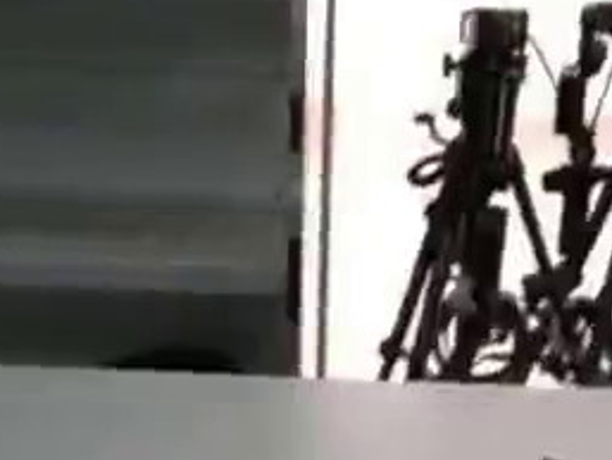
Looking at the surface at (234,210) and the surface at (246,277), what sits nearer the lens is the surface at (246,277).
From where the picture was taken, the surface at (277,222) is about 1.23 m away.
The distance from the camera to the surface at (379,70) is 1.48 m.
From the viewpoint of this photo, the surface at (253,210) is 1.32 m away.
